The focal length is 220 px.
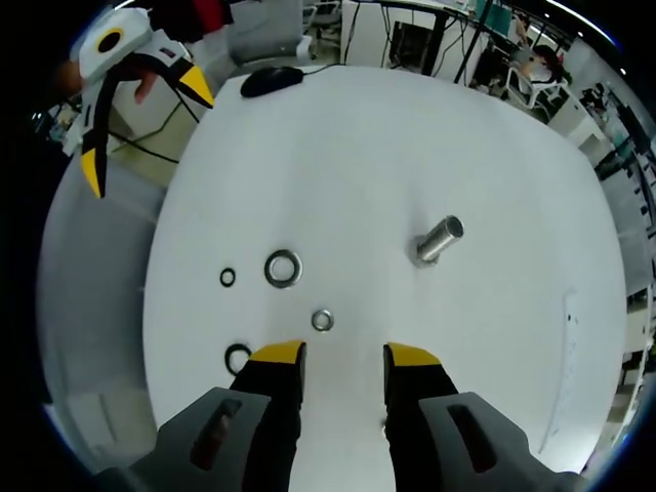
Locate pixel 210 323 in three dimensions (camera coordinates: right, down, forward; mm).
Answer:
(-119, 69, 174)

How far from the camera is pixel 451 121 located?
0.852ft

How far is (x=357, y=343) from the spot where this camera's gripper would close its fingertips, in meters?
0.051

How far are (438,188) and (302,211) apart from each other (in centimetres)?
15.1

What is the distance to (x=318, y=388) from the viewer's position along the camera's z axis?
0.159 m

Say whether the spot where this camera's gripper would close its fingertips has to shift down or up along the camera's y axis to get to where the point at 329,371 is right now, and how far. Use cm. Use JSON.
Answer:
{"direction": "down", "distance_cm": 4.1}

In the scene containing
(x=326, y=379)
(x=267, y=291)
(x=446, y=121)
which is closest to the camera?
(x=326, y=379)

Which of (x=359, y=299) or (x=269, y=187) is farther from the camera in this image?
(x=269, y=187)

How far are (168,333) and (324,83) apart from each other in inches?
16.19

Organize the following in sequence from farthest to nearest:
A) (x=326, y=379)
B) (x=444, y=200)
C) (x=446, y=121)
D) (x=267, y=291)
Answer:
(x=446, y=121)
(x=444, y=200)
(x=267, y=291)
(x=326, y=379)

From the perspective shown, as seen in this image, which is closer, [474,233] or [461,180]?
[474,233]

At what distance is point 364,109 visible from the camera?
0.258 meters

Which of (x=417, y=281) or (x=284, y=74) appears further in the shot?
(x=284, y=74)

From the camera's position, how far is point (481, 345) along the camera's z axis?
0.168 metres

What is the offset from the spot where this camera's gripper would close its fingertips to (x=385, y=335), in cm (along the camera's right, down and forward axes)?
(3.9, 1.1, 4.9)

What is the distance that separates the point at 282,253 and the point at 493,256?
0.223m

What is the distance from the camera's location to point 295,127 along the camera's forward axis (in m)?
0.245

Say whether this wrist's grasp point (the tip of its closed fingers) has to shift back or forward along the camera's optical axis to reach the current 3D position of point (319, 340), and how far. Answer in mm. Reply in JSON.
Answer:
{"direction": "forward", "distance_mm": 47}

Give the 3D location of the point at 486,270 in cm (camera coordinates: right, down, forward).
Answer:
(15.9, 2.0, 19.1)

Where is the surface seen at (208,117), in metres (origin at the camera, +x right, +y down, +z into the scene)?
(-0.210, -0.219, 0.263)

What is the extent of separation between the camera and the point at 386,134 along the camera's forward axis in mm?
242

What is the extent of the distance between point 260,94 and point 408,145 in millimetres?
245

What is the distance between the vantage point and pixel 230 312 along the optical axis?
178 mm

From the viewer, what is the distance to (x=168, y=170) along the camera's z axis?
1.078 meters

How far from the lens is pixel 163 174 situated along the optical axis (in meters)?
1.066

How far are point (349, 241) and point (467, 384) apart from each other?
189mm

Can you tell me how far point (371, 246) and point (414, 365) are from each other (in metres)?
0.132
